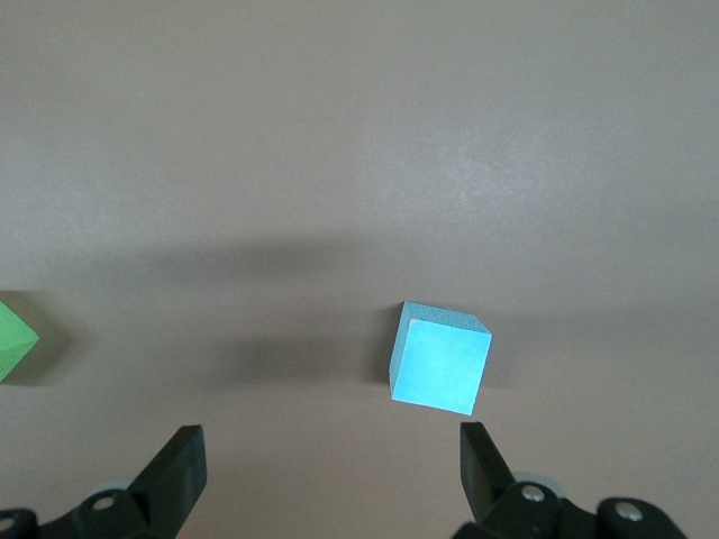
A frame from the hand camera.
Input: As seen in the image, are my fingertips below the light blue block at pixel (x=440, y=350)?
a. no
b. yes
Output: b.
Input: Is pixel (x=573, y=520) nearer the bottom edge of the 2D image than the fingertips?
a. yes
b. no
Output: a.
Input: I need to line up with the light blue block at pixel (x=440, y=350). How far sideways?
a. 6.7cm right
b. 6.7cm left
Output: a.
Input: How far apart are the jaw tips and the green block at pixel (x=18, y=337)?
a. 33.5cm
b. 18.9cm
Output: a.
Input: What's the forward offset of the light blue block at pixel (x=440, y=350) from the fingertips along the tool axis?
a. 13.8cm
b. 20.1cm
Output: a.
